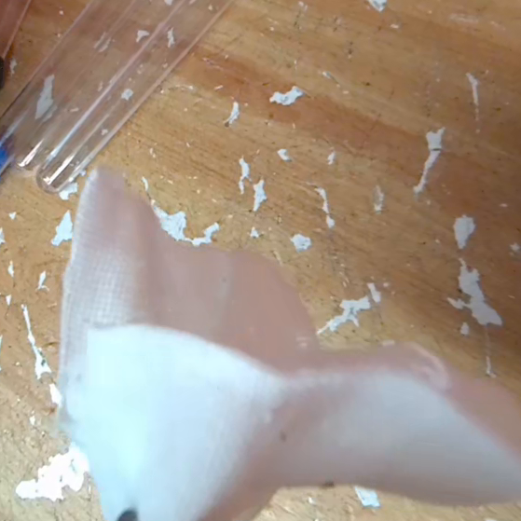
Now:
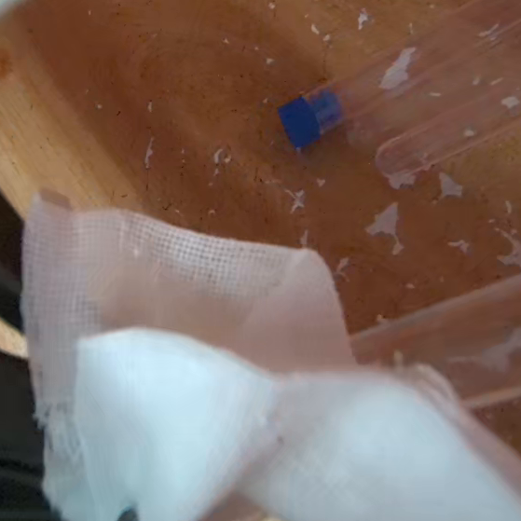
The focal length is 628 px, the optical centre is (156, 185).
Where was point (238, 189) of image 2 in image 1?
out of view
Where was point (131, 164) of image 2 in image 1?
out of view
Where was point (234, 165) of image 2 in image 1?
out of view
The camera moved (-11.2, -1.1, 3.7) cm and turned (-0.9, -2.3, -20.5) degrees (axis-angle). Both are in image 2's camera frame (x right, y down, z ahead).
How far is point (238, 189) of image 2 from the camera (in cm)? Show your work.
In image 1: out of view, so can't triangulate
Estimated depth ~ 24.3 cm
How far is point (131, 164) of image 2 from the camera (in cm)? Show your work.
In image 1: out of view, so can't triangulate
Estimated depth ~ 26.1 cm
